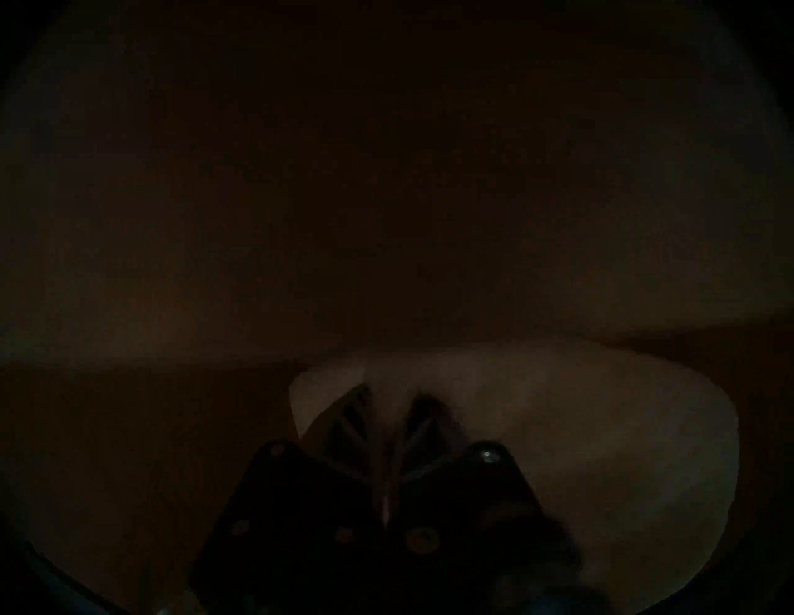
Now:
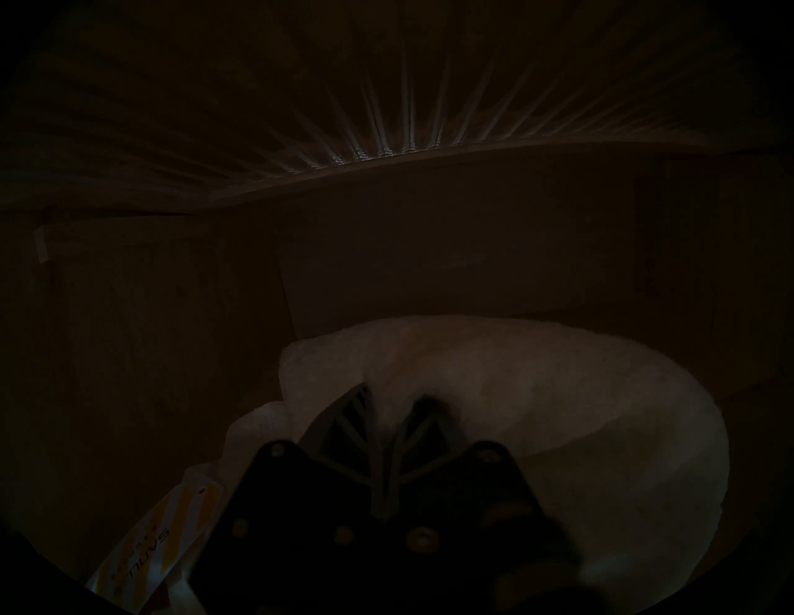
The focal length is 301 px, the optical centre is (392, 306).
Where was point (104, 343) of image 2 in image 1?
[156, 402]
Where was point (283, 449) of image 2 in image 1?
on the gripper
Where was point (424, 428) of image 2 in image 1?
on the gripper
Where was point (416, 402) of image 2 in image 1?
on the gripper
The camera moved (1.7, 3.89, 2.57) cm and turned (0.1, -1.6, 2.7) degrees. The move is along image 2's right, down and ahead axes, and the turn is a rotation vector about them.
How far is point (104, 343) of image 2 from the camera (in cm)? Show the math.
Match in image 1: (156, 402)
Lens distortion: too large to triangulate
Depth ≈ 11.8 cm
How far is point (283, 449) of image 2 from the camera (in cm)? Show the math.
Match in image 1: it moves with the camera, so can't triangulate
Depth ≈ 7.7 cm
